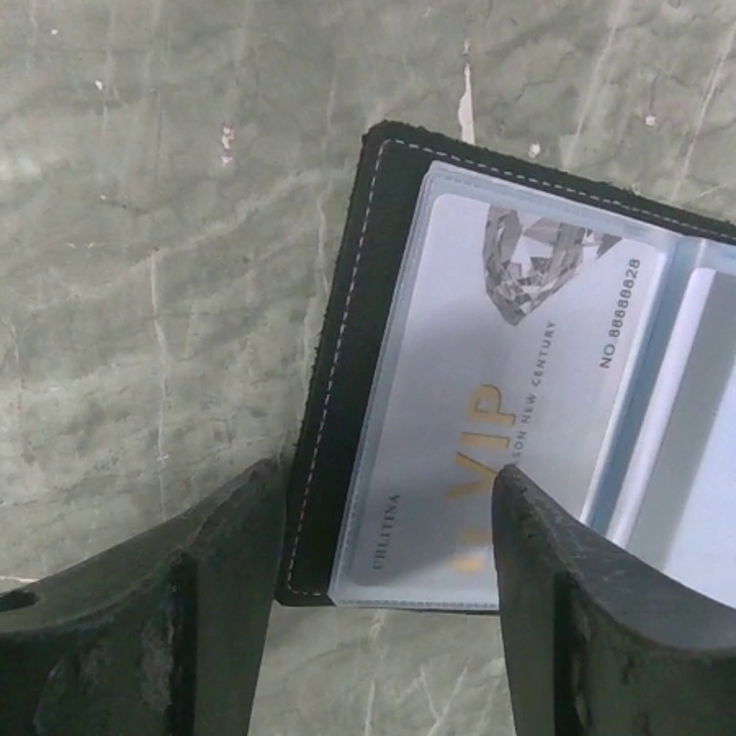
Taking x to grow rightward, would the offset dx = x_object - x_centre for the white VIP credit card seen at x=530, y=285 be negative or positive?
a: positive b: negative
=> a
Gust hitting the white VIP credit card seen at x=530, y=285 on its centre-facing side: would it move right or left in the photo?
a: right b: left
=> a
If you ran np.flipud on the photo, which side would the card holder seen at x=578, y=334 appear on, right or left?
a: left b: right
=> b
